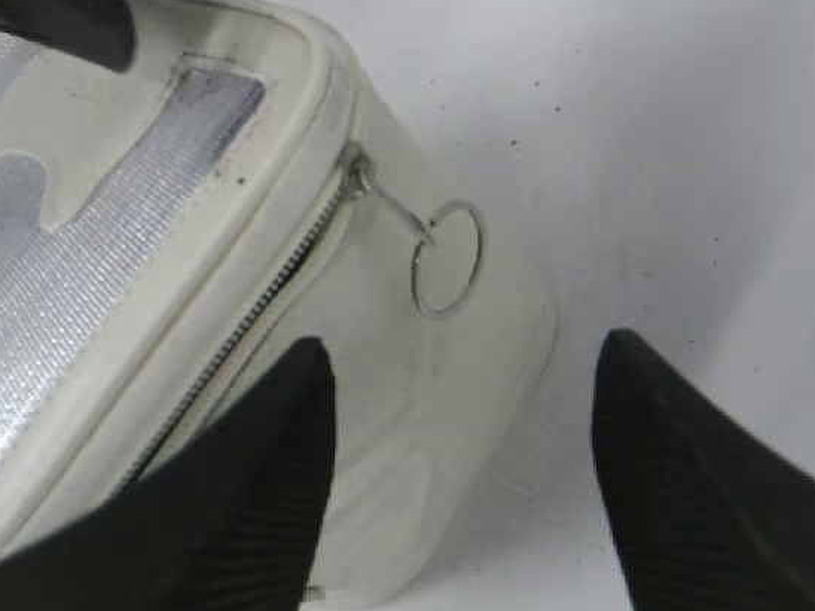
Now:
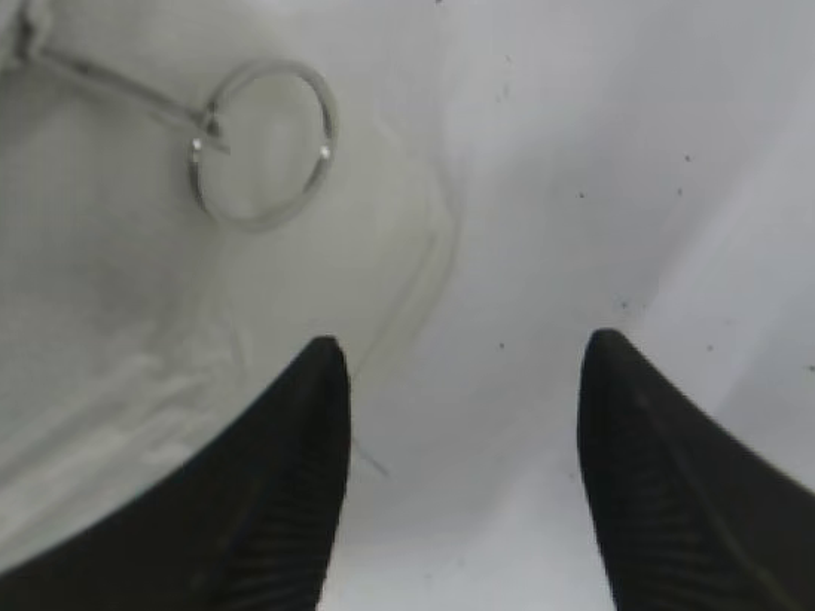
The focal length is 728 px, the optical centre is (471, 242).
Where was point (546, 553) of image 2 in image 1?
hidden
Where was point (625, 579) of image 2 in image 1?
on the gripper
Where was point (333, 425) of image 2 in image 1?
on the gripper
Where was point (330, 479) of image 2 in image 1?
on the gripper
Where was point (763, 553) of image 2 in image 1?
on the gripper
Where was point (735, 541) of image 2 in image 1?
on the gripper
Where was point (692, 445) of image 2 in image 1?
on the gripper
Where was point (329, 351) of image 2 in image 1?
on the gripper
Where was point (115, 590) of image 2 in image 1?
on the gripper
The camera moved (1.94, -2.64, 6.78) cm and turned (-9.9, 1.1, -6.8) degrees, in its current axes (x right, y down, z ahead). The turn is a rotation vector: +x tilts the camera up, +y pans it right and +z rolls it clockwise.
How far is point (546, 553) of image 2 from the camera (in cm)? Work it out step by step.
Same point in image 1: hidden, so can't triangulate
Depth by eye: about 15.4 cm
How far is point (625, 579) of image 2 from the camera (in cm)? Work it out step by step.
Same point in image 1: it moves with the camera, so can't triangulate
Depth by eye: about 9.7 cm
